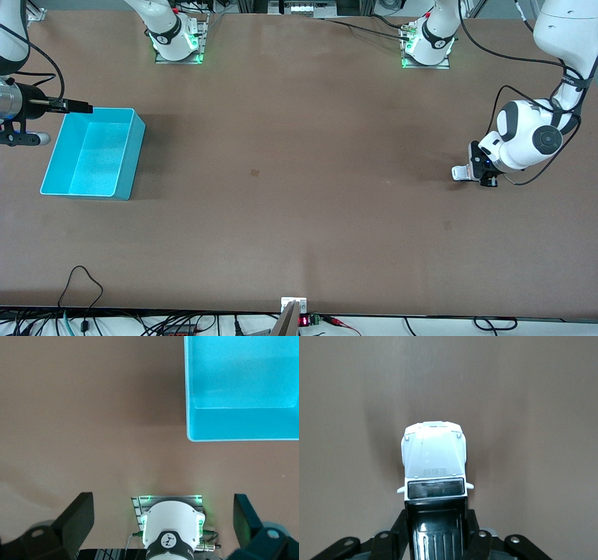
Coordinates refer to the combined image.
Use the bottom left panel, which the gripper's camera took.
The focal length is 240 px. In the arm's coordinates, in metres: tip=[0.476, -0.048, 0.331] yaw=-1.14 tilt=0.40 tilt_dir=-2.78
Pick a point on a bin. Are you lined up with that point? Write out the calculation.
Bin: at (260, 357)
Spot straight below the gripper: (179, 358)
Error right in the image ≈ 0.153 m
Error up in the image ≈ 0.003 m
Image right, in the arm's axes = (cos(yaw), sin(yaw)) = (cos(-1.14), sin(-1.14)) = (0.418, -0.909)
Image up, in the arm's axes = (-sin(yaw), cos(yaw)) = (0.909, 0.418)
Move = error right × image right + error up × image up = 0.153 × (0.418, -0.909) + 0.003 × (0.909, 0.418) = (0.067, -0.138) m
New position = tip + move = (0.476, -0.048) + (0.067, -0.138) = (0.543, -0.186) m
Length of the move = √(0.067² + (-0.138)²) = 0.153 m
Lined up (within 0.02 m)? 0.153 ≥ 0.02, so no
